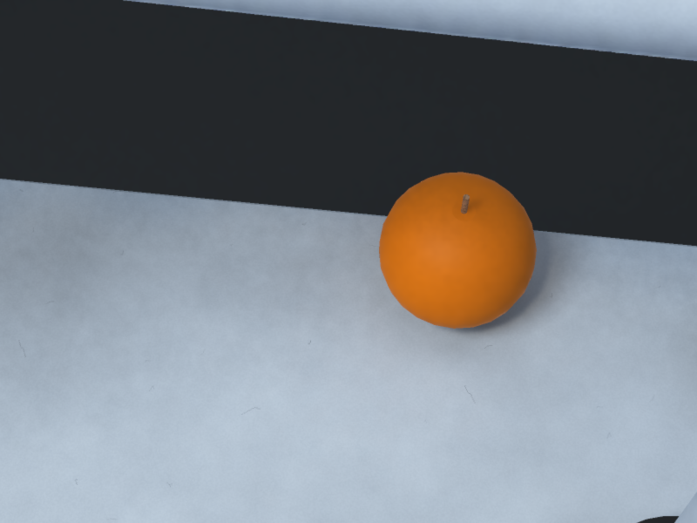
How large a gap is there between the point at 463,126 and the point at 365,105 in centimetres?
12.7

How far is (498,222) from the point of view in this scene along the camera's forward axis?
496 mm

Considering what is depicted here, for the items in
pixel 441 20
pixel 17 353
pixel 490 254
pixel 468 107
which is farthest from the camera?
pixel 468 107

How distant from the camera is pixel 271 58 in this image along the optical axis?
1.637 meters

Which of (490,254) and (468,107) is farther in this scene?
(468,107)

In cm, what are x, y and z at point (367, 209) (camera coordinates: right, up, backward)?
(2.3, 6.3, -151.9)

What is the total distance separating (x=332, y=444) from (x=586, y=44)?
0.332 metres

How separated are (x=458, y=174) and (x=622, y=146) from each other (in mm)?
1106

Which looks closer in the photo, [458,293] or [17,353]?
[458,293]

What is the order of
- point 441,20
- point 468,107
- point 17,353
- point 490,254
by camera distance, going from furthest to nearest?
point 468,107 → point 17,353 → point 490,254 → point 441,20

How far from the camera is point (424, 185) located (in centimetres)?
51.1

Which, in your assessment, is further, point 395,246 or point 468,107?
point 468,107

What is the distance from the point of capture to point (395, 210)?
51.2 centimetres

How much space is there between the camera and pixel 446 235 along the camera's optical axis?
0.492 m

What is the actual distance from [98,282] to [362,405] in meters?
0.128

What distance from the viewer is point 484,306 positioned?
50.1 cm

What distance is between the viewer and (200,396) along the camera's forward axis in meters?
0.519

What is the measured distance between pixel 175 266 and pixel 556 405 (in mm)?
175

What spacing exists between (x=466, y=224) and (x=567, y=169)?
1.088 metres

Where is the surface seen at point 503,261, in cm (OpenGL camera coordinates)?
(6.1, 0.0, -49.5)

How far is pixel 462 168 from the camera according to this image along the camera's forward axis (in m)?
1.552

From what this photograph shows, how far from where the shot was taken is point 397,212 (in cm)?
50.9

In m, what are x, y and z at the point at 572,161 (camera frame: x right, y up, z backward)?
(0.279, 0.124, -1.560)
